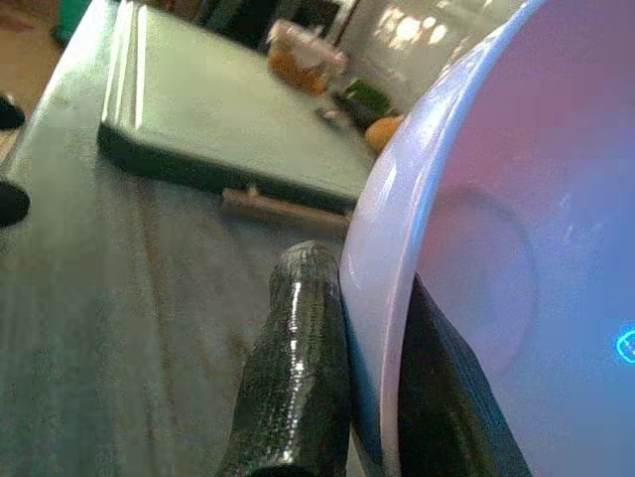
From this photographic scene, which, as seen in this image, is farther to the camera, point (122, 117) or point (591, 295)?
point (122, 117)

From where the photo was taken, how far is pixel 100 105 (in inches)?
11.63

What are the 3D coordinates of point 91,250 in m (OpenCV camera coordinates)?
(-0.105, 0.008, 0.188)

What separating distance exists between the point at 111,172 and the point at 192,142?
2.28 inches

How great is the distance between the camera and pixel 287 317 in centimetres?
6.6

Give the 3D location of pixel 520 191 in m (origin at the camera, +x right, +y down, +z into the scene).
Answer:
(0.063, -0.013, 0.123)

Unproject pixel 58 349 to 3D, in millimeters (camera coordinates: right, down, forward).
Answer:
(-95, 42, 147)

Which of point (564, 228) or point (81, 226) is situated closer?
point (564, 228)

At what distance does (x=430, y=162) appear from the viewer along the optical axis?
0.058 metres

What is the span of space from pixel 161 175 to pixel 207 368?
0.142 meters

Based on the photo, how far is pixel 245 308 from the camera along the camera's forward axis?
205mm

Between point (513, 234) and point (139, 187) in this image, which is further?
point (139, 187)

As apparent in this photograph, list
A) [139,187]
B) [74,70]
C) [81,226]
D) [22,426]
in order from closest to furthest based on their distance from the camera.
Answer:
[22,426] < [81,226] < [139,187] < [74,70]

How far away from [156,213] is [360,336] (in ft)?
0.635

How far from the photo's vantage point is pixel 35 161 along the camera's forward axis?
0.218 metres

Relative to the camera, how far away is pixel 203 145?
28.0 centimetres

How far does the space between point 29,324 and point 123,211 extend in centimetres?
8.4

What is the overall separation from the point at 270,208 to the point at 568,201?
7.24 inches

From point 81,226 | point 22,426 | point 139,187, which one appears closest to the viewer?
point 22,426

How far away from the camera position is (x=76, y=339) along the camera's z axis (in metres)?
0.153

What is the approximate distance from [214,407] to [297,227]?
15.0cm

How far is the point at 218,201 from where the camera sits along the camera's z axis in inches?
10.46

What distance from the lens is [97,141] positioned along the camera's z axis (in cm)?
25.2
